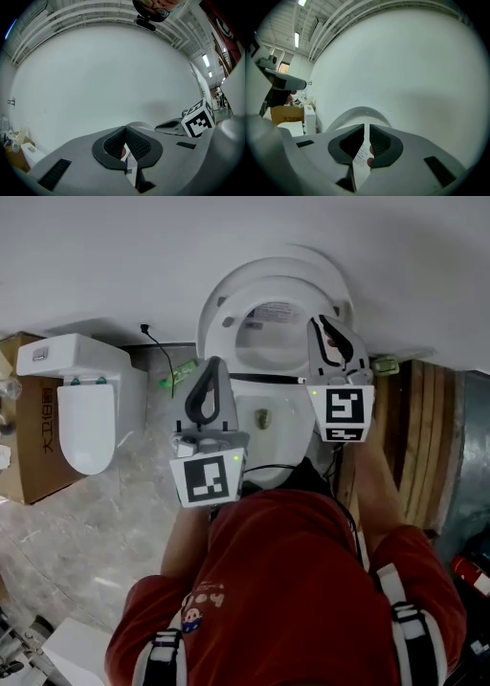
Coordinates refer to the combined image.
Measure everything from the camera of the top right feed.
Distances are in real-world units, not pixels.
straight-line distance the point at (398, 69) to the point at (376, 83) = 13.0 centimeters
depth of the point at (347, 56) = 50.5 centimeters
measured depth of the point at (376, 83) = 28.9 centimeters
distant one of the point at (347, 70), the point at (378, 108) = the point at (347, 70)
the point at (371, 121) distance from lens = 22.8 centimeters
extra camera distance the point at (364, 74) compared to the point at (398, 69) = 9.9 centimeters
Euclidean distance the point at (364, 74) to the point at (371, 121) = 26.9 centimeters
